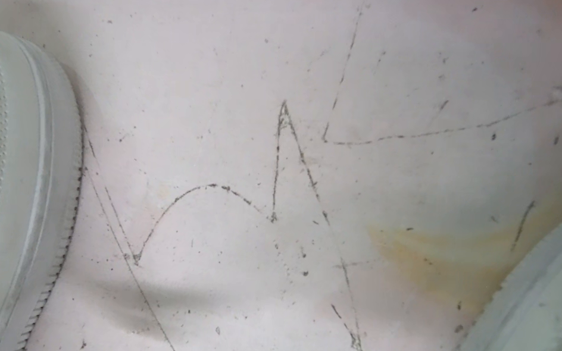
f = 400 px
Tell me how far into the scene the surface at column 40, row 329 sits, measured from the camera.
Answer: It's 7.6 inches away.
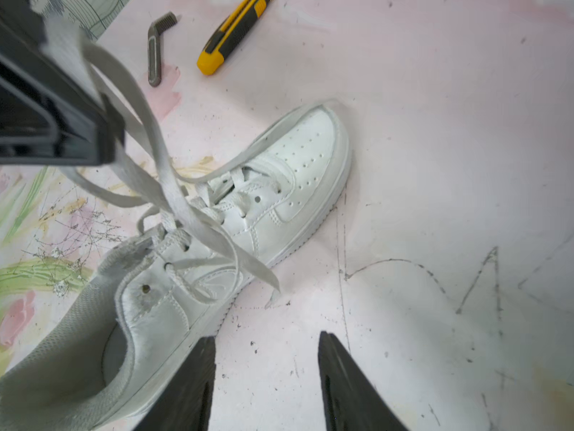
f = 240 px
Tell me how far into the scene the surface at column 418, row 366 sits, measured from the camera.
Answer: It's 6.7 inches away.
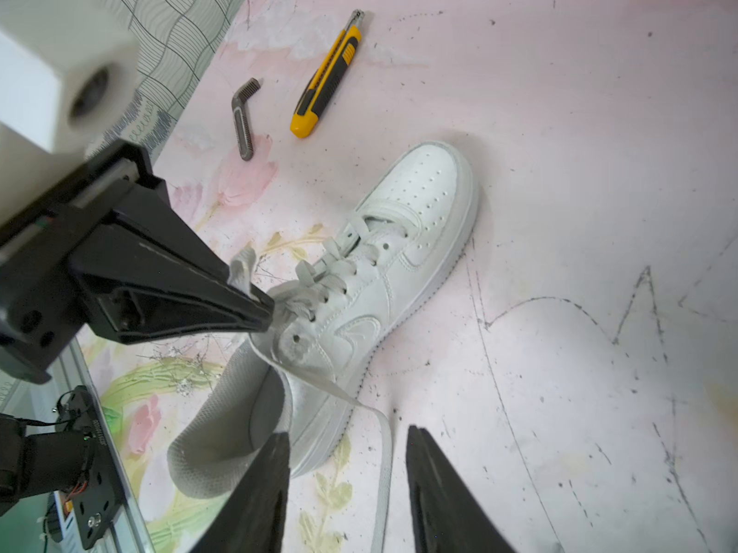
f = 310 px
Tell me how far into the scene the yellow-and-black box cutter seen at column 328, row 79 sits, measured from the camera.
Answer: It's 13.9 inches away.
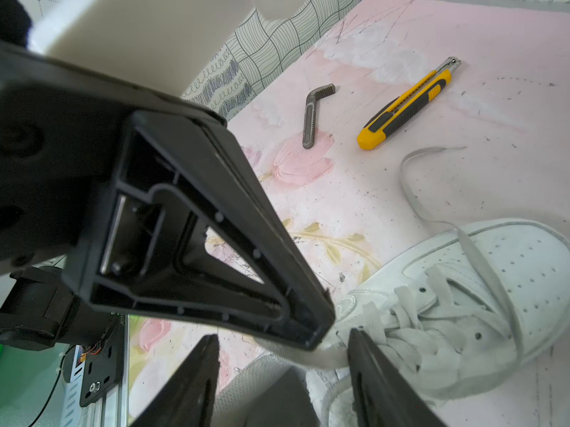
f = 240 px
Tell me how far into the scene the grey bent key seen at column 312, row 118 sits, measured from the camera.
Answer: It's 15.5 inches away.
